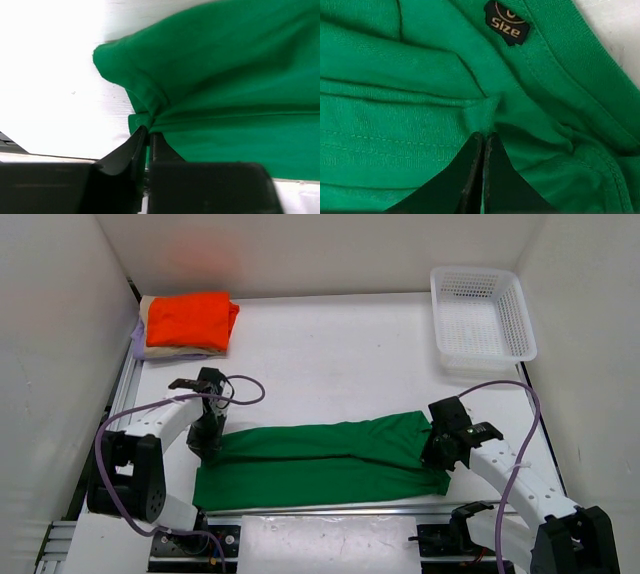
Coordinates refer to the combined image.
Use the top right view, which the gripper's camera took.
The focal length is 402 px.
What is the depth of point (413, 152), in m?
0.17
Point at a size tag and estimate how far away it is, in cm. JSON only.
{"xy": [507, 22], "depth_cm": 13.9}
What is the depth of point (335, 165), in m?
0.18
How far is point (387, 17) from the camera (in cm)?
14.7
